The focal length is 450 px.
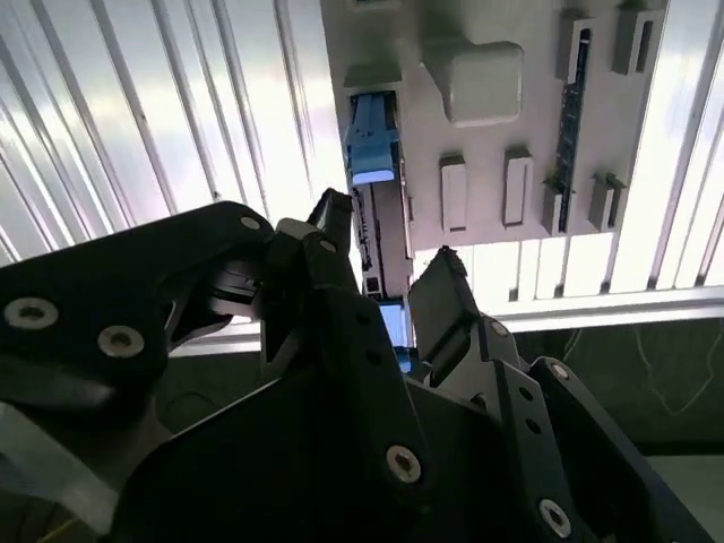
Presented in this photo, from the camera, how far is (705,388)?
1.600 metres

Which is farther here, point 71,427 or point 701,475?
point 701,475

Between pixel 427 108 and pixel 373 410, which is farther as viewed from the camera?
pixel 427 108

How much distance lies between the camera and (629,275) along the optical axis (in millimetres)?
388

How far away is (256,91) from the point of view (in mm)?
319

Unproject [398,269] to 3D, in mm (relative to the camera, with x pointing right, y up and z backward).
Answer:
(18, 0, -209)

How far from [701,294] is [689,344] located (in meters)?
1.390

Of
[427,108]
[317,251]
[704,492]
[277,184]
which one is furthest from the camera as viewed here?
[704,492]

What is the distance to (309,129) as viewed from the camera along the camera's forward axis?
1.092 feet

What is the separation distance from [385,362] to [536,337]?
60.54 inches

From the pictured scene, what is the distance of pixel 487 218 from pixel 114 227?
31.2 cm

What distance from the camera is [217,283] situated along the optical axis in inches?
3.98

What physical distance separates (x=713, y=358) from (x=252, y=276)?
1.912 metres

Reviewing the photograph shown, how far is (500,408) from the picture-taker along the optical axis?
0.280 ft

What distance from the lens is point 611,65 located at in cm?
29.4

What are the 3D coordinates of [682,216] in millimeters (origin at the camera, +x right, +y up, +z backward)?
(259, 42, -357)

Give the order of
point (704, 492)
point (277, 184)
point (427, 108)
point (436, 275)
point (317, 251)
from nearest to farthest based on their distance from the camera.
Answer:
point (317, 251) < point (436, 275) < point (427, 108) < point (277, 184) < point (704, 492)

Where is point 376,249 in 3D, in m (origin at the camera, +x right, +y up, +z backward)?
(0.007, 0.009, -0.204)

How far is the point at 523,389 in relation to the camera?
93 millimetres

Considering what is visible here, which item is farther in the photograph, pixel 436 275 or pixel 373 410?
pixel 436 275

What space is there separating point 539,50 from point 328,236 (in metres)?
0.253

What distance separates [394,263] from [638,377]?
5.689 feet

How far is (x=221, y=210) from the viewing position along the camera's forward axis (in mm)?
105
